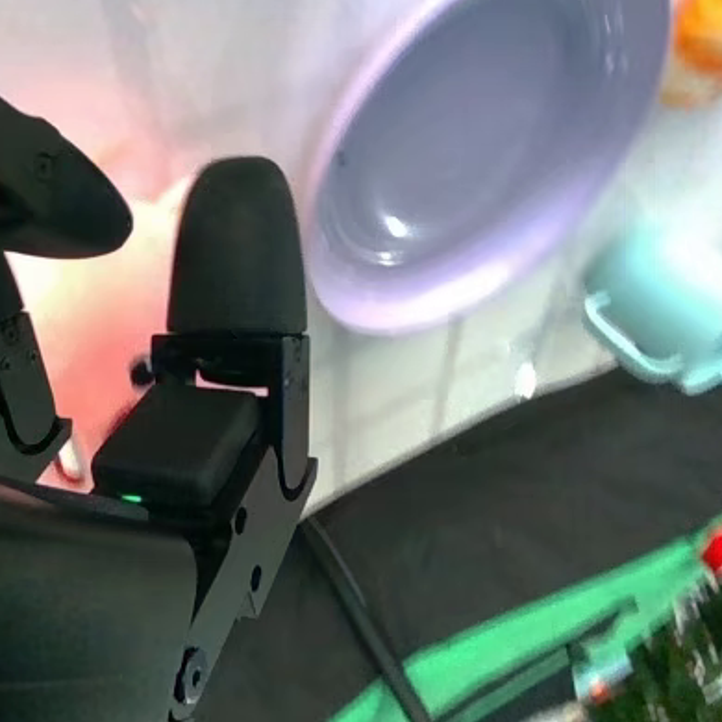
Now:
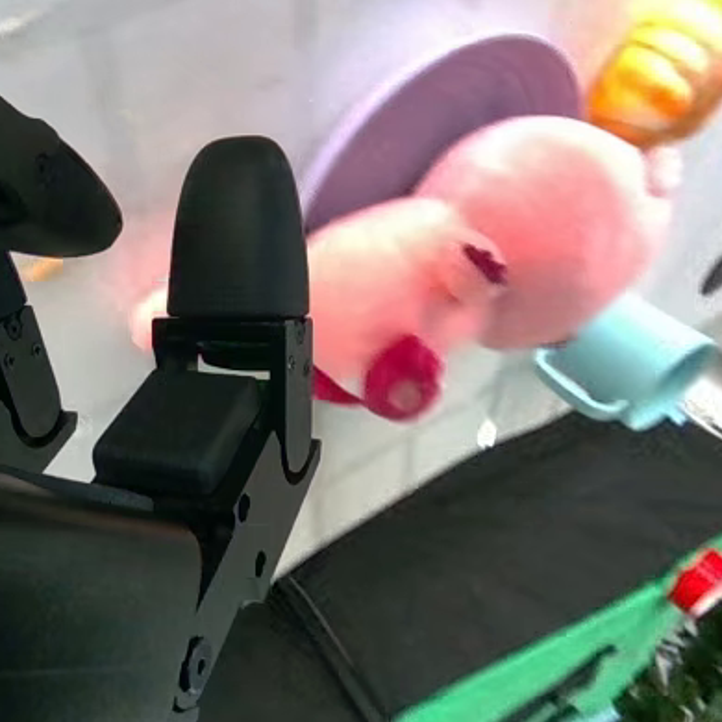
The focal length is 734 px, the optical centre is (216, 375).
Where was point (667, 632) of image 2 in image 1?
[689, 587]
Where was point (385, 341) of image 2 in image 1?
moved
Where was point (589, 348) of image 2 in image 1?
[643, 303]
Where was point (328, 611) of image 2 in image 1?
[345, 552]
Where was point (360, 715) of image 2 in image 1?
[371, 655]
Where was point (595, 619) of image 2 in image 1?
[617, 574]
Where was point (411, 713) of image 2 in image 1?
[423, 656]
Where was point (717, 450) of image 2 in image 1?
out of view
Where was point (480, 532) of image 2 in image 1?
[507, 481]
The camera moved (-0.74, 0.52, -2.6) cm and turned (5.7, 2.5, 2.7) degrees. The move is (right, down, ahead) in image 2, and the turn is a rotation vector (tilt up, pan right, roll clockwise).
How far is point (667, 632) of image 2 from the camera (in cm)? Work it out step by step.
Match in image 1: (689, 587)
Lens distortion: too large to triangulate
Depth ≈ 119.4 cm
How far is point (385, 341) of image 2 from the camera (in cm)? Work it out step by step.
Match in image 1: it moved, so can't triangulate
Depth ≈ 30.4 cm
